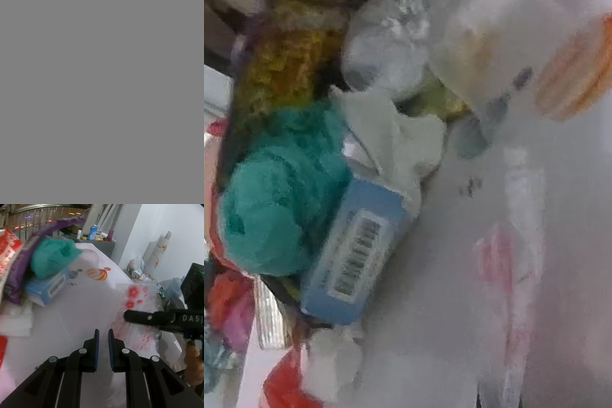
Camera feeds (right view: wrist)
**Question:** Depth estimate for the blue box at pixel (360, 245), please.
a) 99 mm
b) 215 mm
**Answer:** b

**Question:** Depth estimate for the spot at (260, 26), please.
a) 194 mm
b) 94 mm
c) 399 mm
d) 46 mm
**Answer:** a

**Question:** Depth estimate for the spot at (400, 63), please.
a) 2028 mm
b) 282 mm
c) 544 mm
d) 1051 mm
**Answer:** b

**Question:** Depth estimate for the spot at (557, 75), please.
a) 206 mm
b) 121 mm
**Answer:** a

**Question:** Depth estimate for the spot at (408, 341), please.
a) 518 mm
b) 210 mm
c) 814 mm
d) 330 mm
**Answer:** b

